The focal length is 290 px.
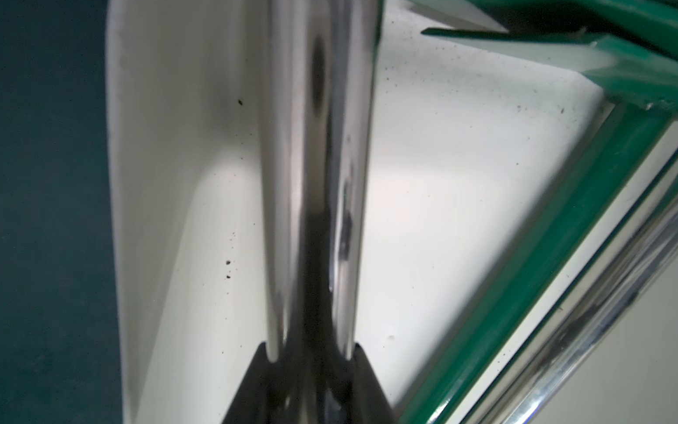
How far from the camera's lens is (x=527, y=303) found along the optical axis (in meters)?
0.174

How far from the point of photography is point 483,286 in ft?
0.639

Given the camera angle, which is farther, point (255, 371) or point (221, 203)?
point (221, 203)

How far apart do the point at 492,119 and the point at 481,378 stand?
5.34 inches

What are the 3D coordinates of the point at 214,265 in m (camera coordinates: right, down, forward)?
(-0.063, 0.025, 0.142)

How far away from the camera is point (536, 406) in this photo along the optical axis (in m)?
0.169

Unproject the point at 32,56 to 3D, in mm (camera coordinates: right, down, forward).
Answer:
(-113, -54, 94)

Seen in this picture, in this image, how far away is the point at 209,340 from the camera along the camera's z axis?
15.8cm

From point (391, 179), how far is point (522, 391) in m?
0.124

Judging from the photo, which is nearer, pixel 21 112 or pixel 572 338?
pixel 21 112

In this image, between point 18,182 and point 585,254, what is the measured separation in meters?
0.261

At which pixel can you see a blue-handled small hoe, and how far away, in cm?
(315, 123), 5.3 cm

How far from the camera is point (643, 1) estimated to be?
0.282 ft

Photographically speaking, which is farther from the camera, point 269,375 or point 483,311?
point 483,311

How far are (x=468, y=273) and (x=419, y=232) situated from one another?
0.047m

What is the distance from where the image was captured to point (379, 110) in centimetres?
13.3

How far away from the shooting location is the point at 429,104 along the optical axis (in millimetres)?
139

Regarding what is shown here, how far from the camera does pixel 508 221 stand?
18.0 cm
